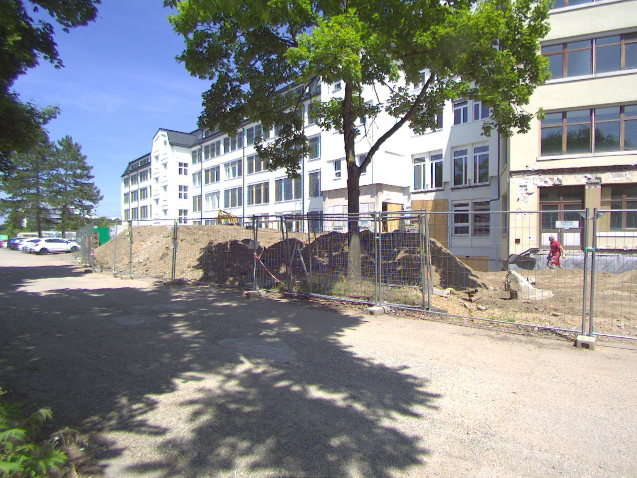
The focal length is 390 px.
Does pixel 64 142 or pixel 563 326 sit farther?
pixel 64 142

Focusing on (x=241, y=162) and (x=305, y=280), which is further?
(x=241, y=162)

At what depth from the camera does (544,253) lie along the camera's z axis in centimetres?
1879

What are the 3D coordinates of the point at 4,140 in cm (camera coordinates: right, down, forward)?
(-1101, -330, 1340)

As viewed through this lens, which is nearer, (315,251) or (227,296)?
(227,296)

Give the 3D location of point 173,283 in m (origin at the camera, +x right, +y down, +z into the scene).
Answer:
(-4.32, 1.28, 11.51)

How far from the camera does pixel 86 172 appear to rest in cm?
6069

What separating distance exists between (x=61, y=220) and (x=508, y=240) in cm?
6167

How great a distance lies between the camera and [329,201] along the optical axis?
37.7 m

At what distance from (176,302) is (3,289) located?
5252 millimetres

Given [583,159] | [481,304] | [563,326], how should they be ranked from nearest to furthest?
[563,326] < [481,304] < [583,159]

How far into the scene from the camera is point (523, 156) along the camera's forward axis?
922 inches

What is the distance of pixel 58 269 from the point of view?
602 inches

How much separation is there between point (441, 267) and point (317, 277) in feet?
15.5

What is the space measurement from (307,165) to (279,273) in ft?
110

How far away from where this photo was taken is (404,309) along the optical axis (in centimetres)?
802

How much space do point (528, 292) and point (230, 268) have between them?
8.85 meters

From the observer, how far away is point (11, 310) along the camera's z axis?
7195mm

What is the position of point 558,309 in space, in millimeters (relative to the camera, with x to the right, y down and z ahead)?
(4877, 1380, 8145)

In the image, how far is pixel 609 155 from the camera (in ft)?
72.3

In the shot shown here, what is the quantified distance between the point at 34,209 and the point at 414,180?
5243cm

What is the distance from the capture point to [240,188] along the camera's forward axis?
5564 cm

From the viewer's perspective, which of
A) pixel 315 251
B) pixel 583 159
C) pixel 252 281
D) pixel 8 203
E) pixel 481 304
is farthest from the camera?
pixel 8 203
